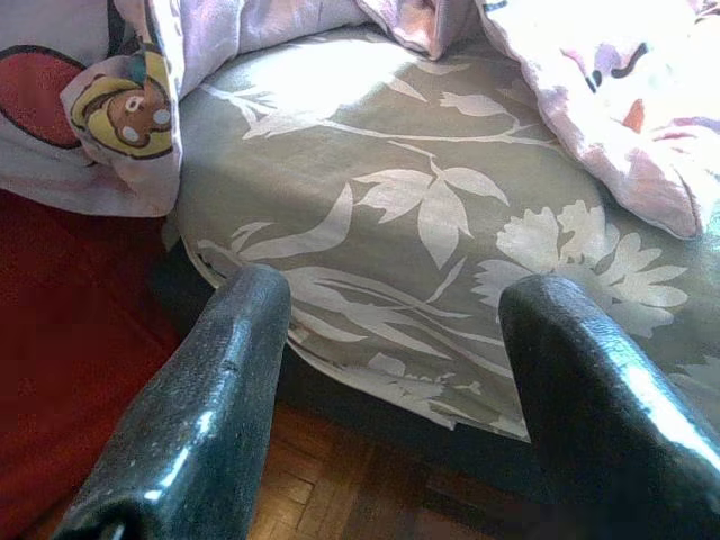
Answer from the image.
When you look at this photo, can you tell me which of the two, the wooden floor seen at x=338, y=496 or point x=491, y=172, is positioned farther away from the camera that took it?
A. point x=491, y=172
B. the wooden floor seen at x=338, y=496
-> B. the wooden floor seen at x=338, y=496
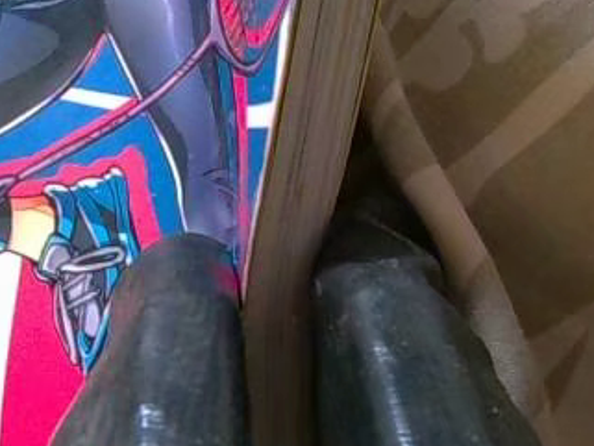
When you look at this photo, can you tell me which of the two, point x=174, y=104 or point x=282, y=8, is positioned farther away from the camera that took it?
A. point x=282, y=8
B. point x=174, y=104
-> B. point x=174, y=104
